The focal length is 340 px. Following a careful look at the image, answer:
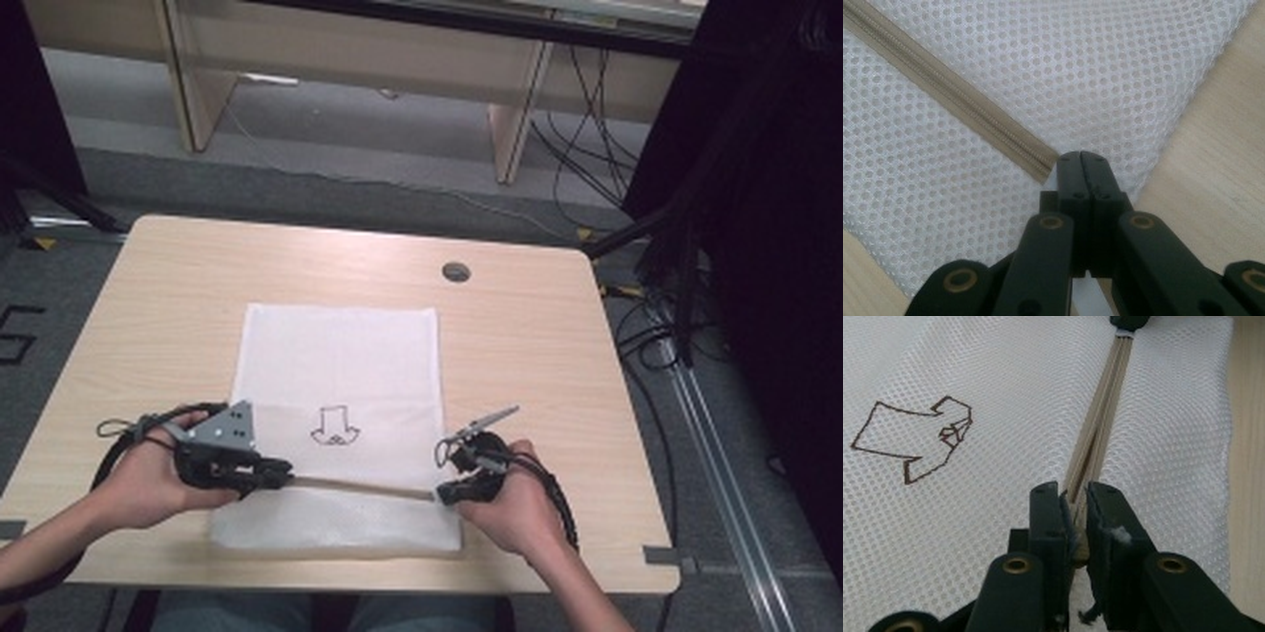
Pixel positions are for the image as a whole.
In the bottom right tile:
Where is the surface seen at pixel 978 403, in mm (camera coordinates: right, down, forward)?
(-47, -43, 210)

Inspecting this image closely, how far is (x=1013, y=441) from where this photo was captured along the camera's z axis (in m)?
0.197

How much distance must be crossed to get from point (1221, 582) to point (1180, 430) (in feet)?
0.276

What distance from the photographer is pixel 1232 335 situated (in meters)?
0.264

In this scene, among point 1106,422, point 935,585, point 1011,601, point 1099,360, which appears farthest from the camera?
point 1099,360

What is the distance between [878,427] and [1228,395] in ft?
0.709

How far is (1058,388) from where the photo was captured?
0.221 metres

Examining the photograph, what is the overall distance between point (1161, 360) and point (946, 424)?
14.5cm

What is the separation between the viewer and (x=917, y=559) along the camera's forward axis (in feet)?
0.508

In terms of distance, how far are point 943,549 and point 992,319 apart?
17.6cm

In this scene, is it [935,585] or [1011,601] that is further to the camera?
[935,585]

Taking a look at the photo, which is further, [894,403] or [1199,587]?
[894,403]

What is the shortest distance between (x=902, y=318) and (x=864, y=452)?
12.3 centimetres

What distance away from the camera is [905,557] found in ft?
0.510

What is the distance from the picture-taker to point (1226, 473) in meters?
0.192

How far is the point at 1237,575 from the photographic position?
162mm

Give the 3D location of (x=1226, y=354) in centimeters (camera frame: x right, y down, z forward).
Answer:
(11.6, -8.0, 23.6)

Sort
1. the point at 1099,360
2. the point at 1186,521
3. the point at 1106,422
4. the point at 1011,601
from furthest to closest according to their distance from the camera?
the point at 1099,360 > the point at 1106,422 > the point at 1186,521 > the point at 1011,601

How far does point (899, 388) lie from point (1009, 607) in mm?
191

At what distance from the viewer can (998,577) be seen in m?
0.068

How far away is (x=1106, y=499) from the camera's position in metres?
0.096

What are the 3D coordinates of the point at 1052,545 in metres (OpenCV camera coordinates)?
(0.000, 0.017, 0.079)

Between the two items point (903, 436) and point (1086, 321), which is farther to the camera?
point (1086, 321)
